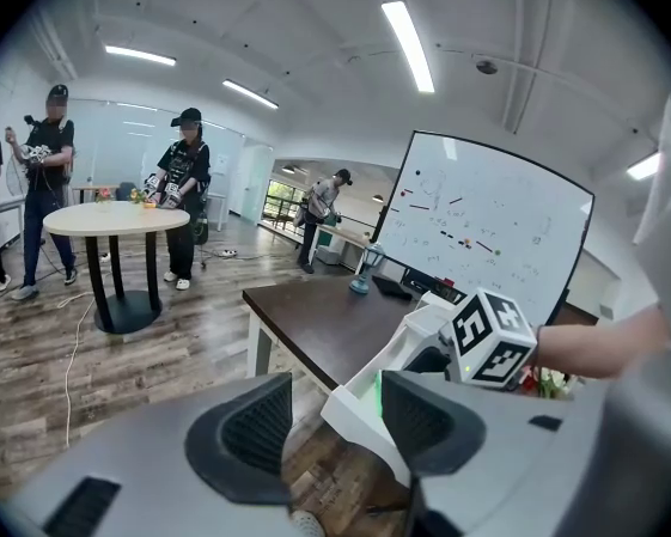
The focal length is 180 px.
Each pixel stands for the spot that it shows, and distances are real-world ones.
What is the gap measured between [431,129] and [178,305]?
4262 millimetres

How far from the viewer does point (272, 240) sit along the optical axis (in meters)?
4.038

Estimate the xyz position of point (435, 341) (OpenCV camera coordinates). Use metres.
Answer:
(0.154, 0.110, 0.242)

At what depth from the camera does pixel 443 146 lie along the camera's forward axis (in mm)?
929

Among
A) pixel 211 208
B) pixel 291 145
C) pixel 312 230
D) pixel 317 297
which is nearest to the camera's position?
pixel 317 297

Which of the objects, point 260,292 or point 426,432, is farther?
point 260,292

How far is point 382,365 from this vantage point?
28.5cm

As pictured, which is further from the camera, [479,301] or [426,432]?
[479,301]

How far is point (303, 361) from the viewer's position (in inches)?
11.92

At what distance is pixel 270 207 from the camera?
5.278 metres

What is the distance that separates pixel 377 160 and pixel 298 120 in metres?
2.891

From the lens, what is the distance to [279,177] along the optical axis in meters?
5.238

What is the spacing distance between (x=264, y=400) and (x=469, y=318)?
0.206 metres

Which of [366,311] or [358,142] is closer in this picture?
[366,311]

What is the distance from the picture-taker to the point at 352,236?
2.658 m

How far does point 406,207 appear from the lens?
1110 millimetres

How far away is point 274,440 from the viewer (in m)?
0.073

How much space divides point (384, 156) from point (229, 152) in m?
3.671

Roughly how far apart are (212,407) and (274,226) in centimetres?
558.1

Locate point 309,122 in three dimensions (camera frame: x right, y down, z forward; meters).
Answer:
(-0.674, -3.799, 3.991)

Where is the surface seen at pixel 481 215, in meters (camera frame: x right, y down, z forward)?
(0.824, -0.310, 0.847)

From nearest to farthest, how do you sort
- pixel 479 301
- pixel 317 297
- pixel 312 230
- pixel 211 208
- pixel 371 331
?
pixel 479 301
pixel 371 331
pixel 317 297
pixel 312 230
pixel 211 208

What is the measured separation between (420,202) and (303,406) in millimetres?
1417
